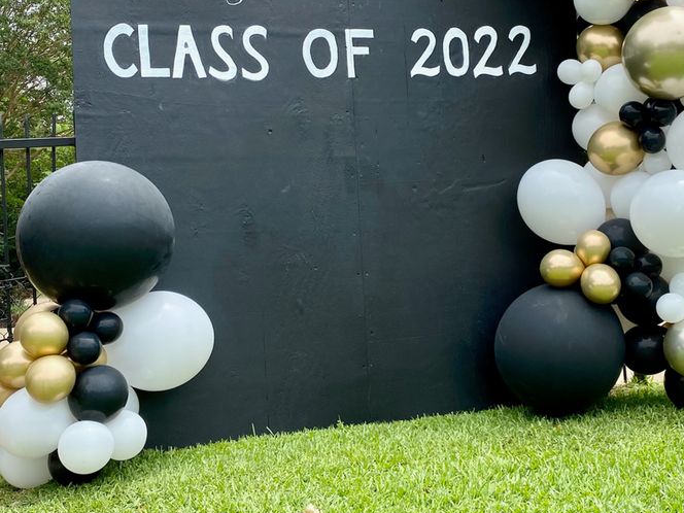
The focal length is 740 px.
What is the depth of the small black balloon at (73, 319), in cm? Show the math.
Edge pixels: (67, 300), (85, 330)
Physical span: about 14.7 cm
Span in pixels = sqrt((85 - 67)^2 + (330 - 300)^2) = 35 px
Distance = focal length * physical span / span in pixels = 740 * 14.7 / 35 = 310.8 cm
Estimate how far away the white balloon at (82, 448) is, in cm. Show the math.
Edge pixels: (56, 448), (114, 448)
Physical span: about 22.7 cm
Span in pixels = 114 - 56 = 58 px
Distance = focal length * physical span / span in pixels = 740 * 22.7 / 58 = 289.6 cm
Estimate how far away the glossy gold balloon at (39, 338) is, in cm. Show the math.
Edge pixels: (17, 335), (68, 335)
Physical span: about 20.9 cm
Span in pixels = 68 - 17 = 51 px
Distance = focal length * physical span / span in pixels = 740 * 20.9 / 51 = 303.3 cm
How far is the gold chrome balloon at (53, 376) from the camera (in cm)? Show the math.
Edge pixels: (25, 379), (76, 379)
Physical span: about 20.3 cm
Span in pixels = 76 - 25 = 51 px
Distance = focal length * physical span / span in pixels = 740 * 20.3 / 51 = 294.5 cm
